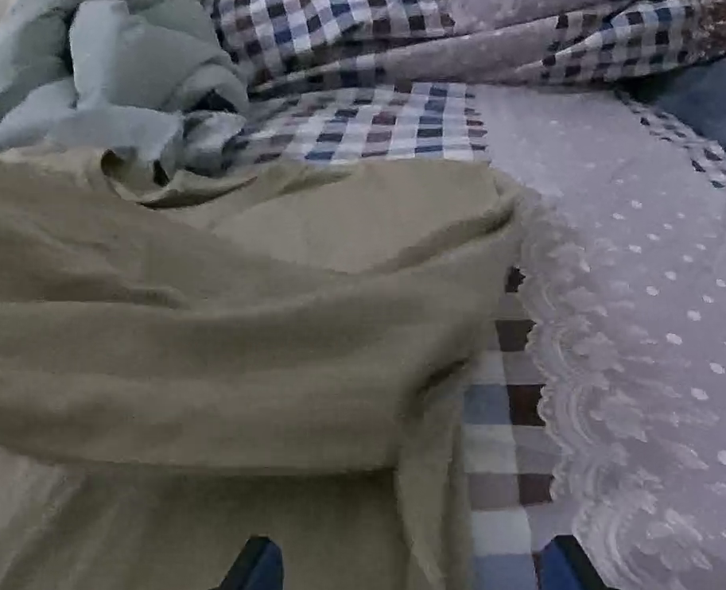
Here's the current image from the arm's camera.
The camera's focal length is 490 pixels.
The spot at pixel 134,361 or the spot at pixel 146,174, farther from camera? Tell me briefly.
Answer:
Probably the spot at pixel 146,174.
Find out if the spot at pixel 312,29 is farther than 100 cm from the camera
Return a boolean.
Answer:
False
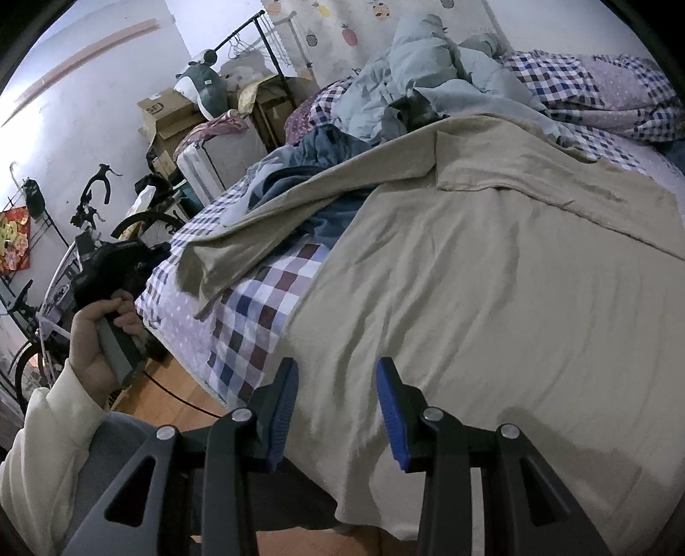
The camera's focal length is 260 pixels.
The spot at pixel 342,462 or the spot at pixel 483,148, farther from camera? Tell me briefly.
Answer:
Probably the spot at pixel 483,148.
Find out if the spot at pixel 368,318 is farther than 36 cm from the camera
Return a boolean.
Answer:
False
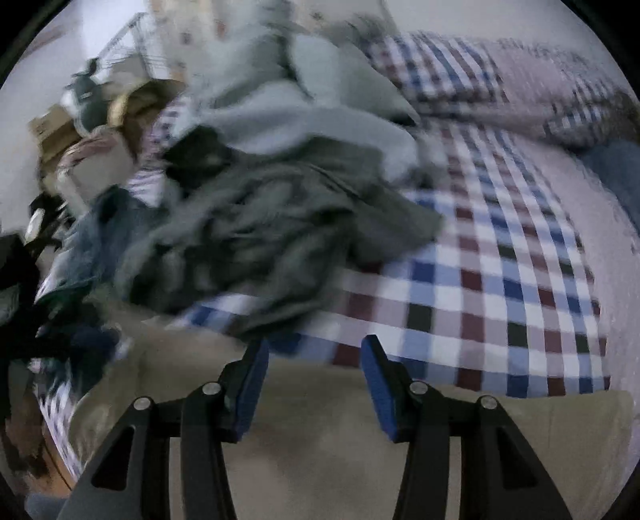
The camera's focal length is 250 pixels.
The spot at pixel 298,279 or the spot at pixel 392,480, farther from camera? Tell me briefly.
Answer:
Probably the spot at pixel 298,279.
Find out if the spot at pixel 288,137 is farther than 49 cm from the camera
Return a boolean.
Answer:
False
